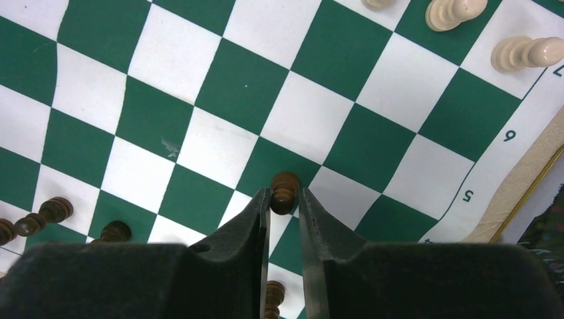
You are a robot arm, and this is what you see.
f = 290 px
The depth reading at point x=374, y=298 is 3 cm.
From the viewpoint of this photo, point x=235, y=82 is 15 cm away.
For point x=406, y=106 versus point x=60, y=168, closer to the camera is point x=406, y=106.
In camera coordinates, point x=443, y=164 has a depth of 16 cm.
